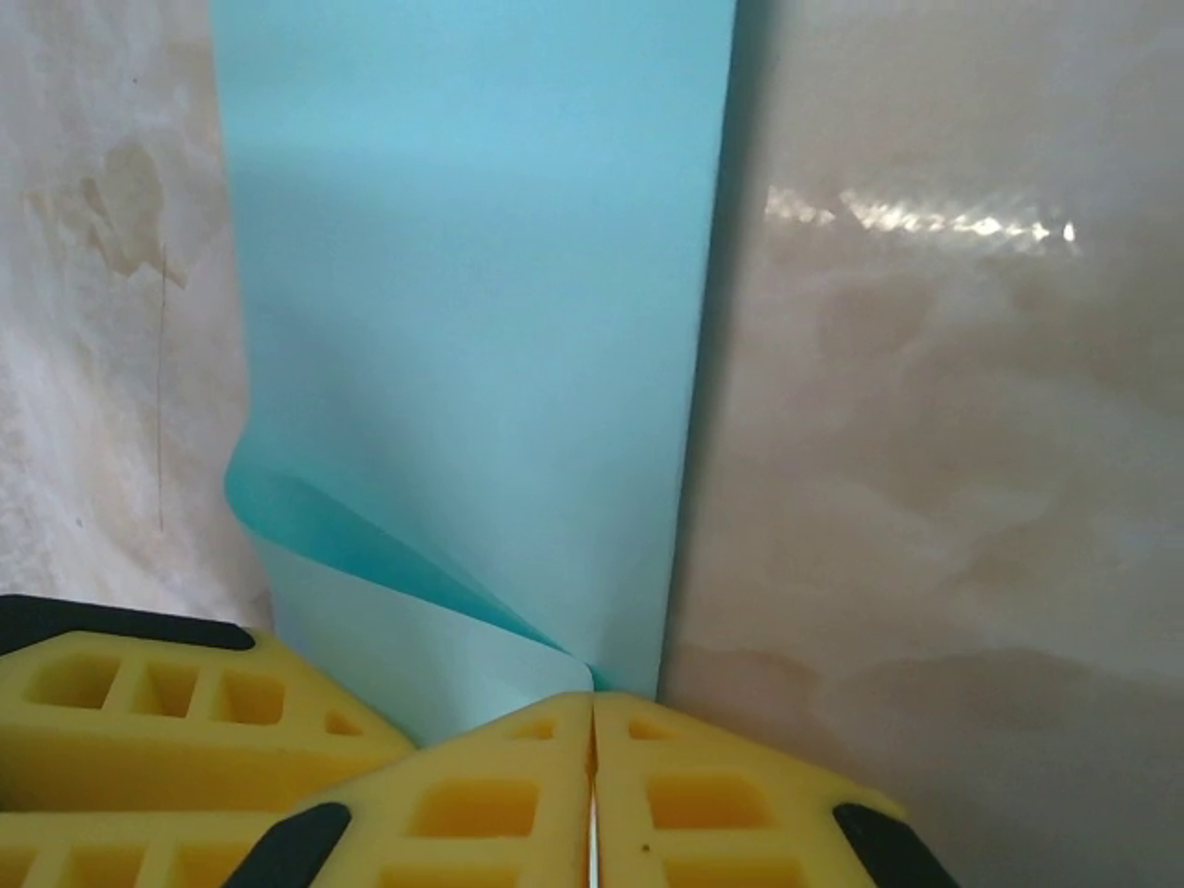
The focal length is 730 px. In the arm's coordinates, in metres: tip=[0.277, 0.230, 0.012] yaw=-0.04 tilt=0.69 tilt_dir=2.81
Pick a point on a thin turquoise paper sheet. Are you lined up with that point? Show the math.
Thin turquoise paper sheet: pixel (474, 180)
Going straight down, the gripper lands at: (615, 712)
Offset right in the image ~ -0.019 m
Offset up in the image ~ 0.067 m
Image right, in the arm's axes = (cos(yaw), sin(yaw)) = (cos(-0.04), sin(-0.04)) = (0.999, -0.040)
Image up, in the arm's axes = (-sin(yaw), cos(yaw)) = (0.040, 0.999)
Move = offset right * image right + offset up * image up = -0.019 * (0.999, -0.040) + 0.067 * (0.040, 0.999) = (-0.016, 0.068) m
Goal = tip + move = (0.277, 0.230) + (-0.016, 0.068) = (0.261, 0.298) m
Distance to move = sqrt((-0.016)**2 + 0.068**2) = 0.070 m
Lined up (within 0.02 m)? 0.070 >= 0.02, so no
